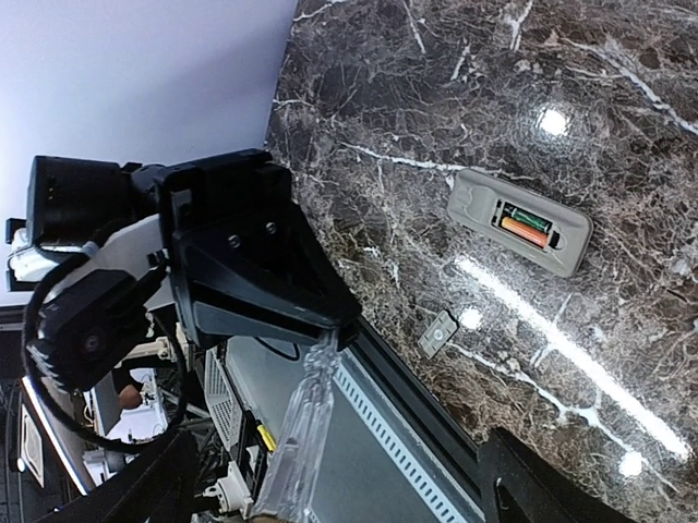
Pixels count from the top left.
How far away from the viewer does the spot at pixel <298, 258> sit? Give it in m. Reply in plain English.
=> The range from the camera to the spot at pixel <298, 258> is 0.179 m.
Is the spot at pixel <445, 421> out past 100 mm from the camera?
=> Yes
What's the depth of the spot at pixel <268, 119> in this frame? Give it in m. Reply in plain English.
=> Relative to the camera, the spot at pixel <268, 119> sits at a depth of 0.683 m.
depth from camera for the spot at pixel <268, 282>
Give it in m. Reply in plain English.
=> From the viewpoint of this photo, the spot at pixel <268, 282> is 0.151 m away.
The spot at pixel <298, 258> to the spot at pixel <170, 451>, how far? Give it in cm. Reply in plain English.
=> Straight-line distance, the spot at pixel <298, 258> to the spot at pixel <170, 451>: 11.5 cm.
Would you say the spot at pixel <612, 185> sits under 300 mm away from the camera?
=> Yes
